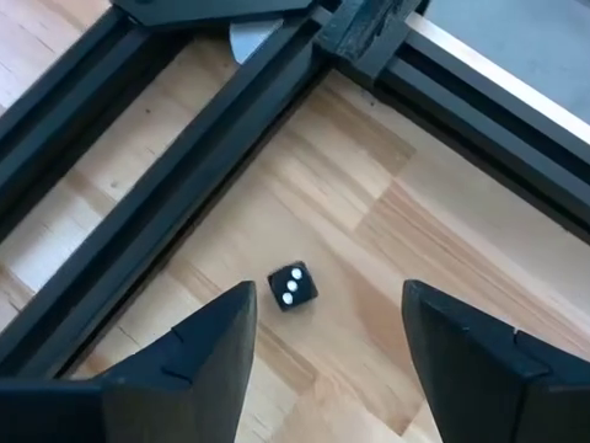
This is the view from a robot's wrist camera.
How far would I have to move to get from the tiny black die near (291,286) to the spot at (110,31) in a straight line? A rough figure will do. Say it as you would aloud.

one hundred fifteen millimetres

Estimate the camera's range to the spot at (122,310). A rough figure will do. Say it as you would aloud.

one hundred forty-three millimetres

Depth of the spot at (518,143) from the viewer? A rough figure will do. Say it as you would aloud.

one hundred thirty-four millimetres

I'd like to know the distance between the spot at (122,310) and the spot at (518,143). A rough figure will do. Say it as you would aloud.

one hundred fifty millimetres

